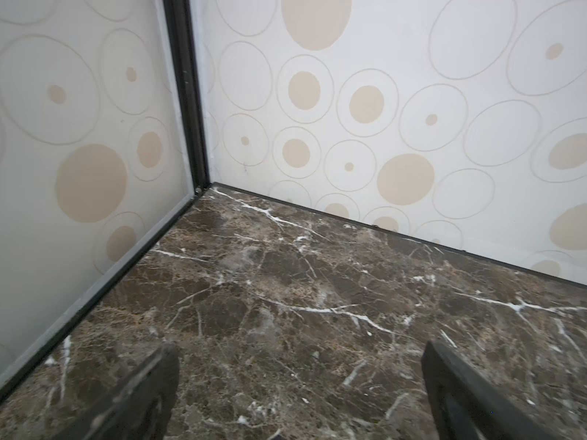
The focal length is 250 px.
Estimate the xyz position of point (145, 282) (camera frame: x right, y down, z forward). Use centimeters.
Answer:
(-21.3, 8.5, 36.2)

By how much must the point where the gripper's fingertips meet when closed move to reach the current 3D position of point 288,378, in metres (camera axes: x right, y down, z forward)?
(-0.008, 0.125, 0.198)

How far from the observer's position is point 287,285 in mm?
387

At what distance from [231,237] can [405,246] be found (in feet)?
1.103

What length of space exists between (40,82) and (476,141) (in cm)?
60.2

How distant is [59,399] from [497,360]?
0.529 metres

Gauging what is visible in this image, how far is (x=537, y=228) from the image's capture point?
1.527 feet

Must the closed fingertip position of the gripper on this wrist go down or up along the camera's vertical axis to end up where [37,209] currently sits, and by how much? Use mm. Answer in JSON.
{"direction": "up", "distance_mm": 63}

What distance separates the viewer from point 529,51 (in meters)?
0.333

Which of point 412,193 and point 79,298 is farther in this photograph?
point 412,193

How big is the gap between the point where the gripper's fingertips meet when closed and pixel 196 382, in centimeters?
24.7

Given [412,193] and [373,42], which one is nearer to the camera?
[373,42]

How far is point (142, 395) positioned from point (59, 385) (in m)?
0.297

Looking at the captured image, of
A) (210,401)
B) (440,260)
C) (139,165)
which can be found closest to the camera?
(210,401)

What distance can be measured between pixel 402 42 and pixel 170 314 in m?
0.494

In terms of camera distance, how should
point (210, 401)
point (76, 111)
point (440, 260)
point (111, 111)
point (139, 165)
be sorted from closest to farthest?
point (210, 401)
point (76, 111)
point (111, 111)
point (139, 165)
point (440, 260)

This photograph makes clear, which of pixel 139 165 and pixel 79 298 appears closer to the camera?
pixel 79 298

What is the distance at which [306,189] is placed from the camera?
1.806 ft

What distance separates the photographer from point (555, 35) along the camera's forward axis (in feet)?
1.043

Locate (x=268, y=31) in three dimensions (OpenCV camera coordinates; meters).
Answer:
(-0.040, -0.287, 0.403)

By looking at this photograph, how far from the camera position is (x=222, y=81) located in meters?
0.466

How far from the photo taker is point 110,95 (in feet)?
1.148

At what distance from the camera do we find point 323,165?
510 mm

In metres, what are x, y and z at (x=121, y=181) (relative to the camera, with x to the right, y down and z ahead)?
(-0.273, -0.058, 0.401)

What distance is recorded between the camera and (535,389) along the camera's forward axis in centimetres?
31.2

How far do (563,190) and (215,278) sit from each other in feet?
2.000

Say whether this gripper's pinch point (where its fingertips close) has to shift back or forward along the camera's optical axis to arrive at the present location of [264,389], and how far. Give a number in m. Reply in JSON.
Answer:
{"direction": "forward", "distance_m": 0.188}
